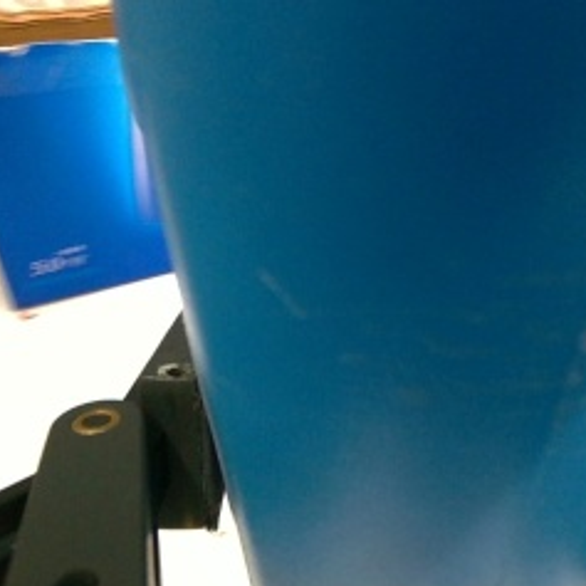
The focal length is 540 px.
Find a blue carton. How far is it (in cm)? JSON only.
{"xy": [30, 97], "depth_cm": 29.2}
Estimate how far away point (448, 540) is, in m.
0.060
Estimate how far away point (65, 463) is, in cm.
6.8
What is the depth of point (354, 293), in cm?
4.4
